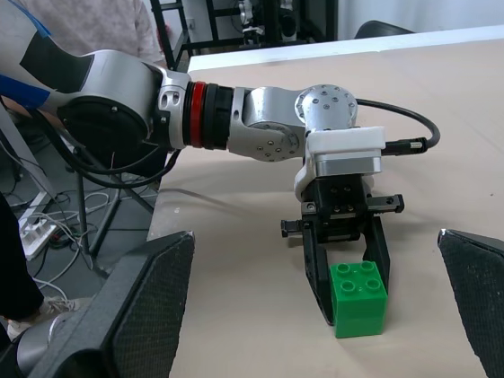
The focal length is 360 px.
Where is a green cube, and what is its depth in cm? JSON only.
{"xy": [358, 291], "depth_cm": 21.2}
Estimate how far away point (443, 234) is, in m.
0.098
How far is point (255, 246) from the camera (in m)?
0.304
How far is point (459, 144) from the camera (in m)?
0.408
